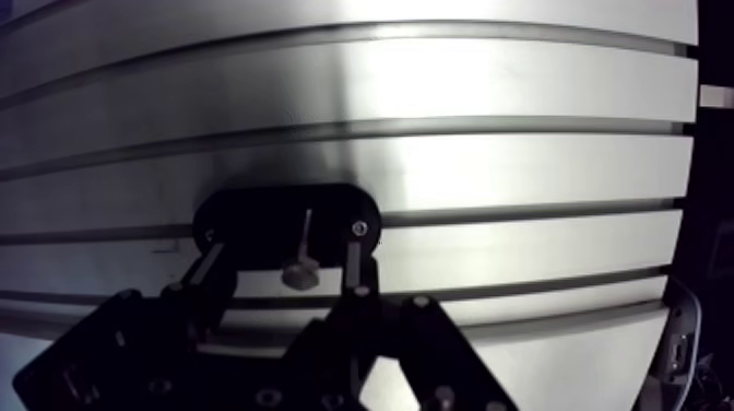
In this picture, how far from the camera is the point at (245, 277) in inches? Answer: Maybe 9.4 inches.
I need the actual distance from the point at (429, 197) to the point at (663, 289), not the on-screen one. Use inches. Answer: That's roughly 7.6 inches.
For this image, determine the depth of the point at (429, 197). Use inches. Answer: I'd estimate 8.7 inches.
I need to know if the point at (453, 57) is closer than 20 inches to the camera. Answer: yes
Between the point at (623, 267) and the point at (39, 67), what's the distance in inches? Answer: I'd say 15.6 inches.
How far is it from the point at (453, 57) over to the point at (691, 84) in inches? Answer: Approximately 6.3 inches.
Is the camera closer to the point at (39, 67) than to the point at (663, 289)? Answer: yes
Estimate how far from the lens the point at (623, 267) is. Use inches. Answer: Maybe 9.3 inches.
